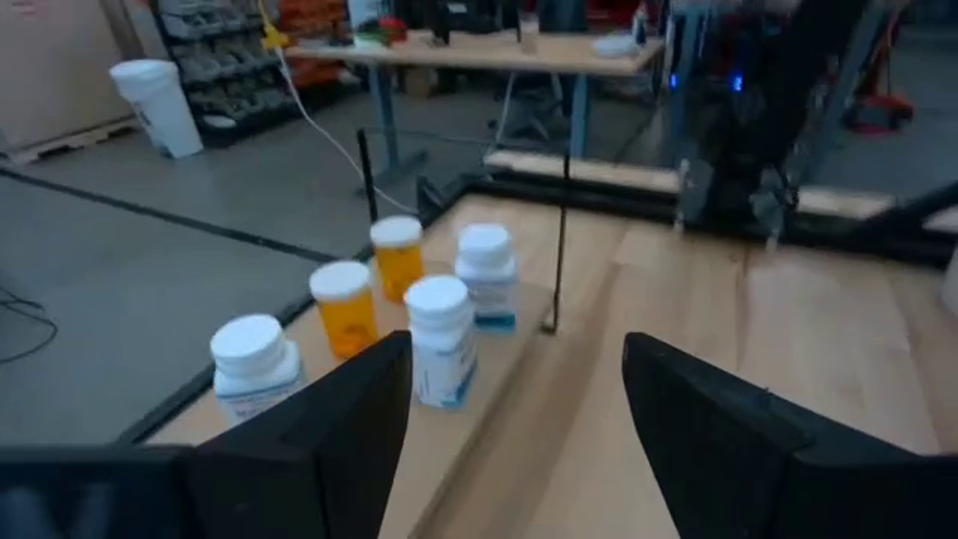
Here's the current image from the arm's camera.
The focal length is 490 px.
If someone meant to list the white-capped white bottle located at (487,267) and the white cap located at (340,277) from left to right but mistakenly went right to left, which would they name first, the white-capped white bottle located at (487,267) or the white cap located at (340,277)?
the white-capped white bottle
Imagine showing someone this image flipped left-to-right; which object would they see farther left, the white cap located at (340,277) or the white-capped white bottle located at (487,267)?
the white-capped white bottle
